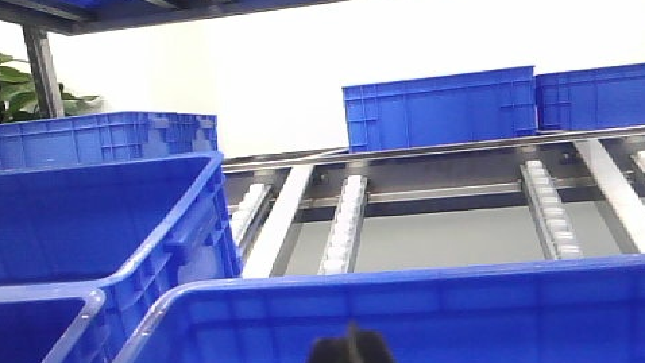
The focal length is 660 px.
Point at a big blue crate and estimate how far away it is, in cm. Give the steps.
Pixel: (487, 104)
Opposite edges: (346, 121), (533, 100)
Apparent size = √((533 − 346)² + (121 − 100)²) = 188 px
Physical size ≈ 42.3 cm
Depth = focal length × physical size ÷ apparent size = 660 × 42.3 ÷ 188 = 148.5 cm
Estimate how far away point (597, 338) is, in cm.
49.0
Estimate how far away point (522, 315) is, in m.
0.49
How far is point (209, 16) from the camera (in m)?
2.20
